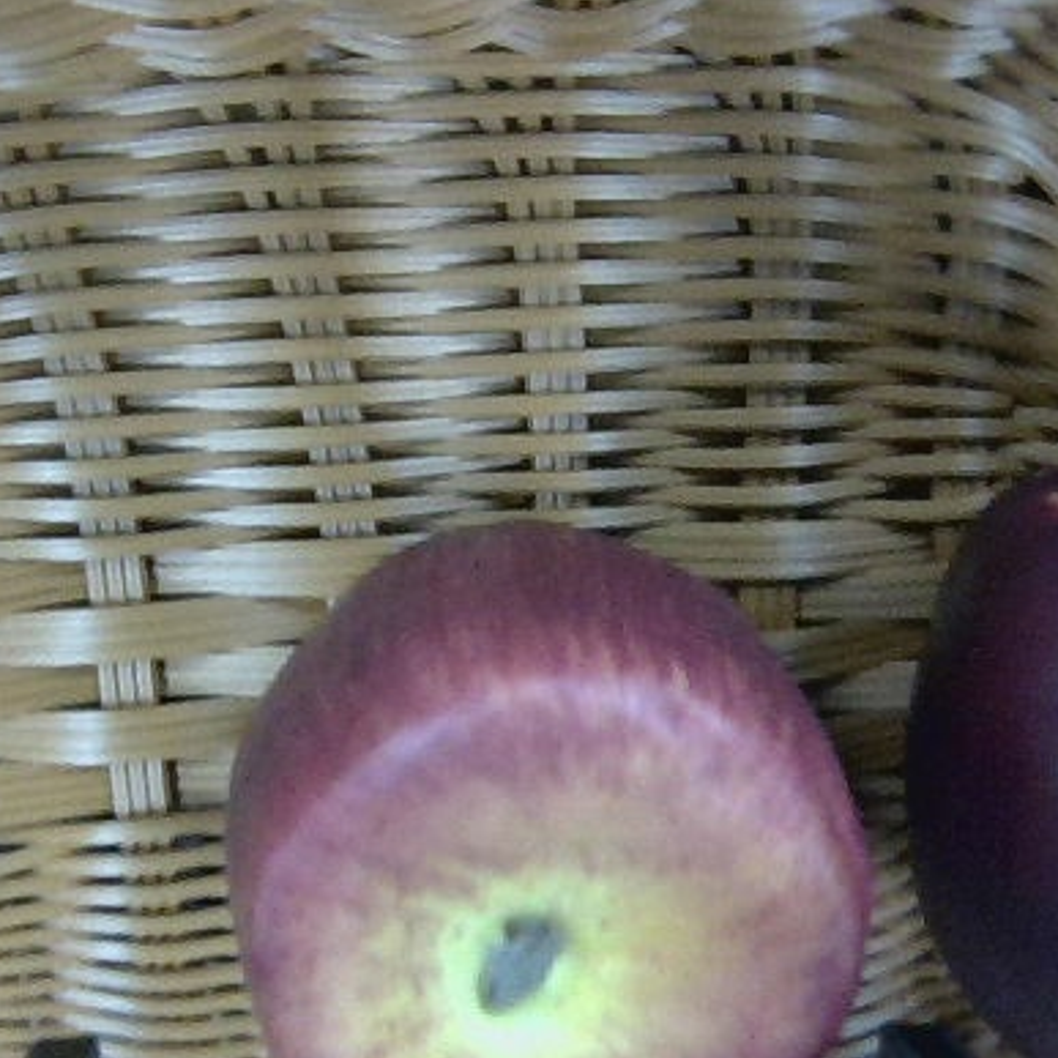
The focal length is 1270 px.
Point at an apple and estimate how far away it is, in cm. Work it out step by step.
Pixel: (550, 854)
Endpoints: (243, 969), (840, 770)
Span in pixels = sqrt((840 - 243)**2 + (969 - 770)**2) = 629 px
Physical span ~ 6.8 cm
Distance from the camera = focal length * physical span / span in pixels = 1270 * 6.8 / 629 = 13.7 cm
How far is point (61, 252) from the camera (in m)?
0.173
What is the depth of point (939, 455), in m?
0.189
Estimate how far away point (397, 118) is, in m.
0.171
